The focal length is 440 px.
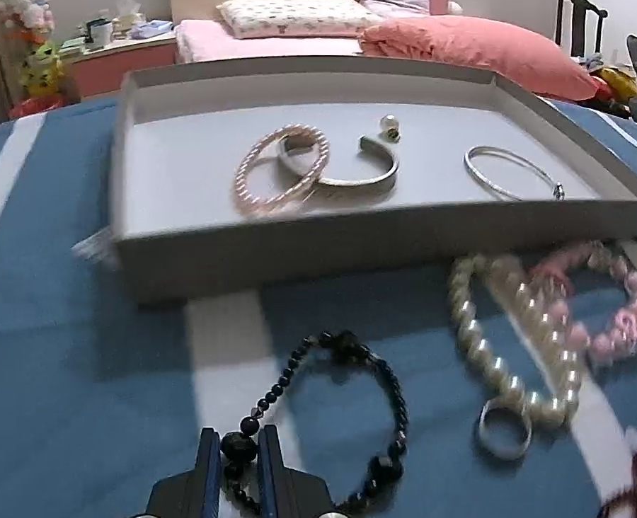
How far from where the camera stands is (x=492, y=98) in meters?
0.376

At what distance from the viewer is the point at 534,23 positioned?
2.467m

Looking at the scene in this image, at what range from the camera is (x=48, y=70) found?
1557mm

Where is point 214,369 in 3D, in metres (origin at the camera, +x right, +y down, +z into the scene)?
(-0.035, 0.037, 0.141)

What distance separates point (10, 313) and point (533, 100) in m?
0.409

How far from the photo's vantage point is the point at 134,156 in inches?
9.60

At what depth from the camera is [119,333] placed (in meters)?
0.148

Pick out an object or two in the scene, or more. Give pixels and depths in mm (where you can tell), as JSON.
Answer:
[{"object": "black bead bracelet", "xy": [340, 418]}, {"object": "shallow grey cardboard tray", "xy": [382, 241], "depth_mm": 172}, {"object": "small pearl earring", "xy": [389, 128], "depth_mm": 283}, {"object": "wide open silver cuff", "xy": [354, 174]}, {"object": "pink pearl bangle", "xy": [276, 174]}, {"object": "thin silver bangle", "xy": [513, 174]}]

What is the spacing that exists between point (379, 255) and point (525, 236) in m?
0.082

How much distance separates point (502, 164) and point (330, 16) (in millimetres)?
1688

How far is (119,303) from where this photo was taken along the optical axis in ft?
0.521

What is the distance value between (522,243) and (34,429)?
224 mm

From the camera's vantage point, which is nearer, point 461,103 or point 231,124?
point 231,124

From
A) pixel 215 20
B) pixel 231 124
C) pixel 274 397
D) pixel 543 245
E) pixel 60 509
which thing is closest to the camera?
pixel 60 509

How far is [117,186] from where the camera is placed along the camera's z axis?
6.54 inches

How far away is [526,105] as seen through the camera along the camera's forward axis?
13.67 inches

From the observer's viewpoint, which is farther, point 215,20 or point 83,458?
point 215,20

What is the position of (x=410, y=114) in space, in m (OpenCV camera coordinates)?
(0.075, -0.115, 0.328)
